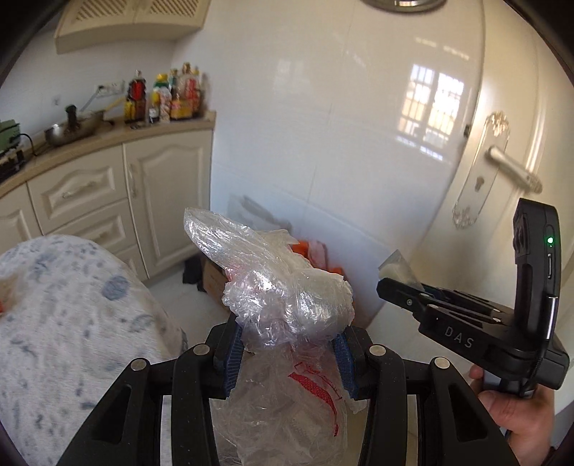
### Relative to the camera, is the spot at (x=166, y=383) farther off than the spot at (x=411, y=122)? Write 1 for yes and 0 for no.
0

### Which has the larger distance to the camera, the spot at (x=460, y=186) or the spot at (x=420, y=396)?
That's the spot at (x=460, y=186).

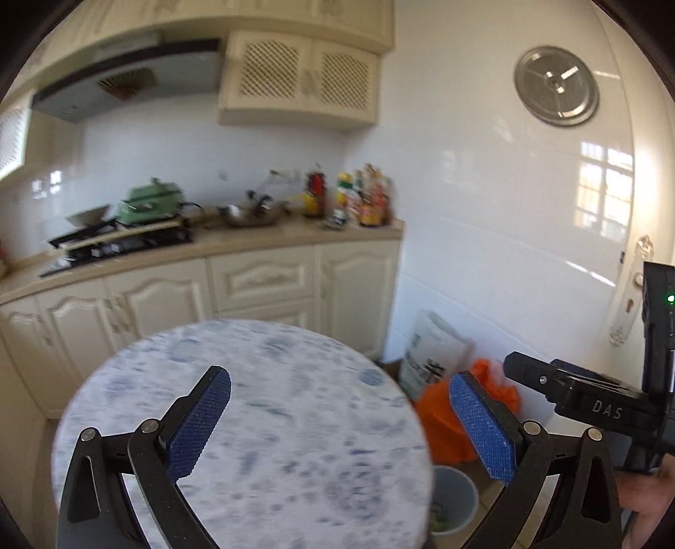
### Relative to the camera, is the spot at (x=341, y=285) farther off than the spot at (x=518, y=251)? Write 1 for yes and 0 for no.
1

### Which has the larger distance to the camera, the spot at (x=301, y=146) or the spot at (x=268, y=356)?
That's the spot at (x=301, y=146).

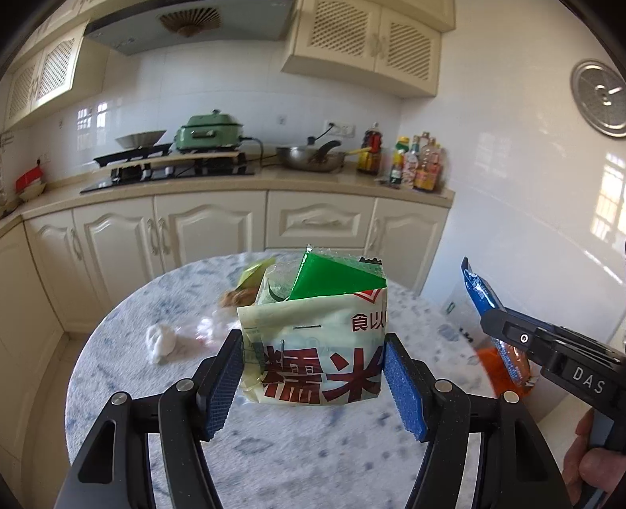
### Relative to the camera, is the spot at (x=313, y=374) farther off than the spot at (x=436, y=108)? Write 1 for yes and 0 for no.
0

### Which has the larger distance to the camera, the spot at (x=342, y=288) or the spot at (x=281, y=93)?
That's the spot at (x=281, y=93).

